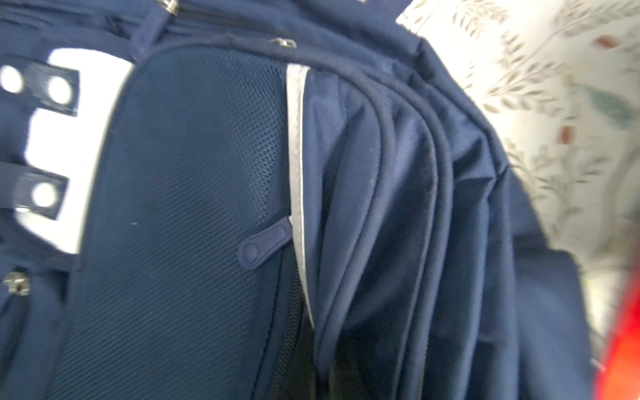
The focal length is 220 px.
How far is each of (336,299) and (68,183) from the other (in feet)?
0.531

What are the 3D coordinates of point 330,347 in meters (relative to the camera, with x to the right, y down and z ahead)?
(0.003, 0.045, 0.072)

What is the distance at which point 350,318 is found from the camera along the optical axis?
88 millimetres

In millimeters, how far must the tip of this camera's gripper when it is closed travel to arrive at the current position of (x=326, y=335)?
20

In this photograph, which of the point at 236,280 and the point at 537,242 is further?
the point at 537,242

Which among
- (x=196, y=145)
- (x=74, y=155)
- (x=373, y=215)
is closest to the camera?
(x=373, y=215)

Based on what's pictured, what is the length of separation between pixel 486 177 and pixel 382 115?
0.212ft

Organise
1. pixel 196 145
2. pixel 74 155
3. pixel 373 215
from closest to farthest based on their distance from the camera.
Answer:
pixel 373 215
pixel 196 145
pixel 74 155

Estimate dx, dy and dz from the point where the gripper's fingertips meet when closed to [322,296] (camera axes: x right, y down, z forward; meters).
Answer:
(0.002, -0.018, -0.012)

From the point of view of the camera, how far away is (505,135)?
0.129 meters

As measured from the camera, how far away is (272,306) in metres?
0.097

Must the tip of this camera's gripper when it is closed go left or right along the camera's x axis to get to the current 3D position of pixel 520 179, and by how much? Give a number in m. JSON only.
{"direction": "right", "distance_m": 0.114}

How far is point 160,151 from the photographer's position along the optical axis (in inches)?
4.37

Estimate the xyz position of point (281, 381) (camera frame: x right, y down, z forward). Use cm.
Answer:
(-1.1, 4.7, 6.2)

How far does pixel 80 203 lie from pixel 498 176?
0.734 feet

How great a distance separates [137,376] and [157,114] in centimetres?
12.2

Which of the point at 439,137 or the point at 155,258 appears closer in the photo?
the point at 439,137

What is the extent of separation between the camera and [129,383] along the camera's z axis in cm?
11.0

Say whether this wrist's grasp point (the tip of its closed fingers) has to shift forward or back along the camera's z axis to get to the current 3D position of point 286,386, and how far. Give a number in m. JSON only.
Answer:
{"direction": "back", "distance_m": 0.034}

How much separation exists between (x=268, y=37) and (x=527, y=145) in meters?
0.150

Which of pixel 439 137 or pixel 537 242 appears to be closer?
pixel 439 137

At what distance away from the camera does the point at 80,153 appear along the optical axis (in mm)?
126

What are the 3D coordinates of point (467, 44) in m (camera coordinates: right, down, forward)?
(0.089, -0.088, 0.136)

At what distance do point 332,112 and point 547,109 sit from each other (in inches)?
5.13

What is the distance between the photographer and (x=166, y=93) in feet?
0.370

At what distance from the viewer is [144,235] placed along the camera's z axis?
0.111 m

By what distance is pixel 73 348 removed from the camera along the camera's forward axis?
0.384 feet
